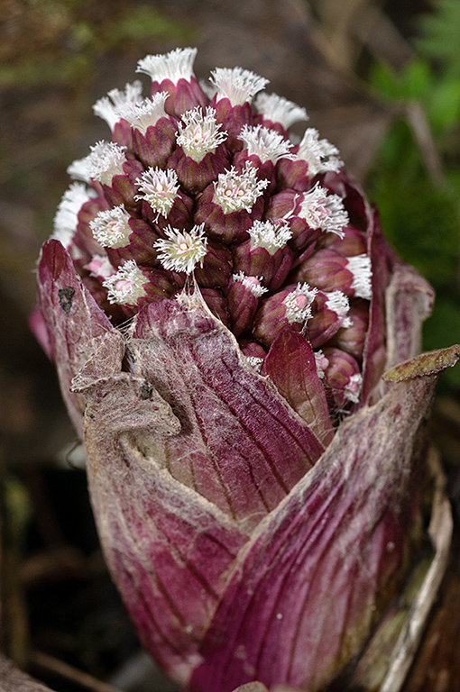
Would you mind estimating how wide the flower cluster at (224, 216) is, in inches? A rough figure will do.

2 in

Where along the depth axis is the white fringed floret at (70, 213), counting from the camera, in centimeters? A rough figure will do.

14 cm

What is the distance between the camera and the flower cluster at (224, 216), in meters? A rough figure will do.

0.13 m

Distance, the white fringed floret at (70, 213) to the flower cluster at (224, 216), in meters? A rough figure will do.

0.03 m

